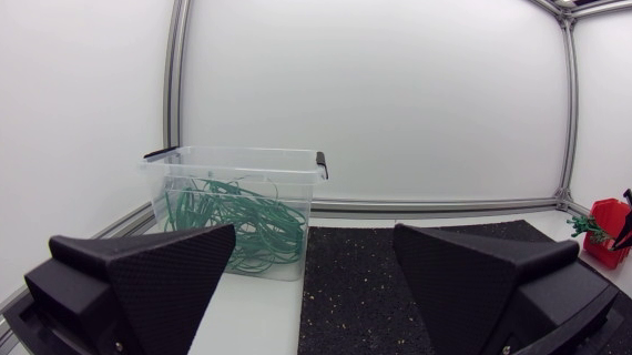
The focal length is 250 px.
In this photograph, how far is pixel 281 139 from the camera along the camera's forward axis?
2.025ft

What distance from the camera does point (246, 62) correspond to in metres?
0.567

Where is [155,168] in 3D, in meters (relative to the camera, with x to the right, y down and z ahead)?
(-0.227, -0.010, 0.305)

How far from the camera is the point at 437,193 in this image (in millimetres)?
650

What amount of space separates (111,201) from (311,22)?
611mm

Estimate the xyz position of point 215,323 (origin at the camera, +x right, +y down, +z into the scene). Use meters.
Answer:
(-0.121, 0.180, 0.253)

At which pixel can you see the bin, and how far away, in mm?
(236,158), 474 mm

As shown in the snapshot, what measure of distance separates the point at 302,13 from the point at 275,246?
542mm

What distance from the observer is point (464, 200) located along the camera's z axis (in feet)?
2.123

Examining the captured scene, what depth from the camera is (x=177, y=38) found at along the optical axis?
498 mm

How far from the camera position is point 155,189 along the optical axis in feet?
1.047

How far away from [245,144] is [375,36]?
1.421 feet

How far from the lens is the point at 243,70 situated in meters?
0.573

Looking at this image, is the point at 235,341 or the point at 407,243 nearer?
the point at 407,243

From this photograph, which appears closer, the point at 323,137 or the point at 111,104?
the point at 111,104

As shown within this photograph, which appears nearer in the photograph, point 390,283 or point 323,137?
point 390,283

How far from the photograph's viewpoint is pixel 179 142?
1.926ft

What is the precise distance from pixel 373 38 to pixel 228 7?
1.278 ft
